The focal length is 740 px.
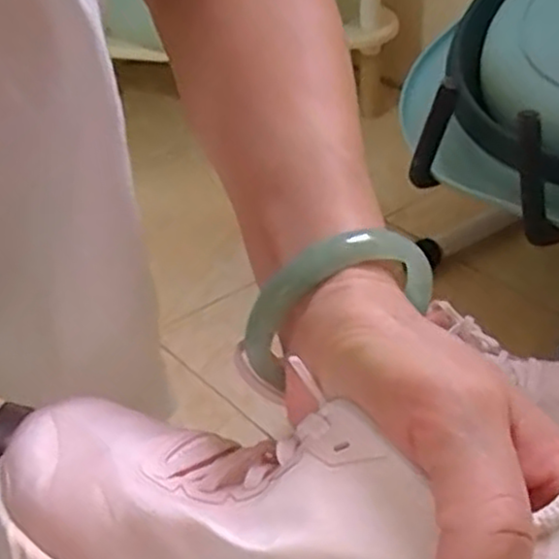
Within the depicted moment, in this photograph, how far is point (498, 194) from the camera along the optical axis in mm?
579

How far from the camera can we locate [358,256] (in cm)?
22.9

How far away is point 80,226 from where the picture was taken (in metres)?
0.309

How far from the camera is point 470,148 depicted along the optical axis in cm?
61.1

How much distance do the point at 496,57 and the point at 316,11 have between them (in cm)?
38.4

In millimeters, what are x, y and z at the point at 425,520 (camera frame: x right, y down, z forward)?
(36, 59, 171)

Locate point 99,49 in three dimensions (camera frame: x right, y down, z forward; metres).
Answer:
(-0.057, -0.073, 0.270)

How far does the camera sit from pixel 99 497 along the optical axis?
229mm

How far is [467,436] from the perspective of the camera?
16.5 cm

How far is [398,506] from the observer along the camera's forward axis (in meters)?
0.174

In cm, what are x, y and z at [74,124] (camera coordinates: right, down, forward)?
(-6.9, -5.1, 28.2)

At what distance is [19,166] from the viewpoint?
287 mm

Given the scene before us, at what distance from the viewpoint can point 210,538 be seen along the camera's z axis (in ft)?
0.650
